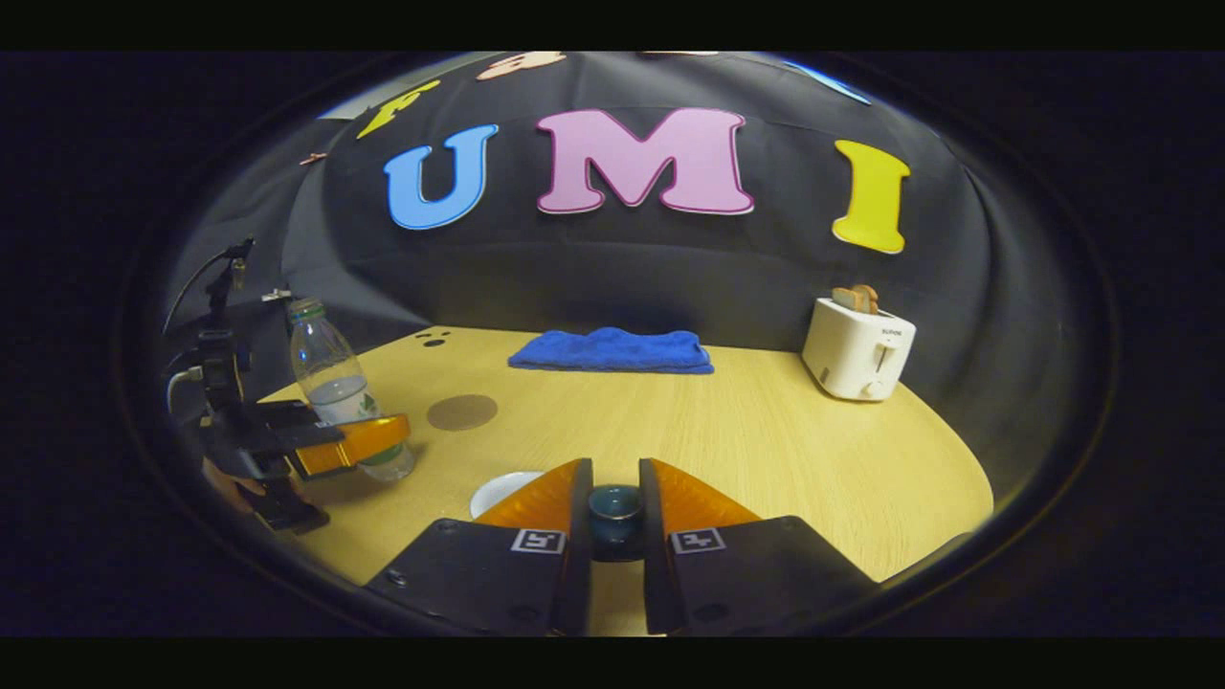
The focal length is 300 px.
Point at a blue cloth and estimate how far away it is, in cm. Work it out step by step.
Location: (610, 350)
Opposite edges: (525, 347), (706, 352)
Span in the image = √((706 − 525)² + (352 − 347)²) = 181 px
Real span ≈ 33.8 cm
Depth = focal length × real span / span in the image = 300 × 33.8 / 181 = 56.0 cm
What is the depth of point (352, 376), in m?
0.185
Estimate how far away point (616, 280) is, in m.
0.570
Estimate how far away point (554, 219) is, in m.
0.519
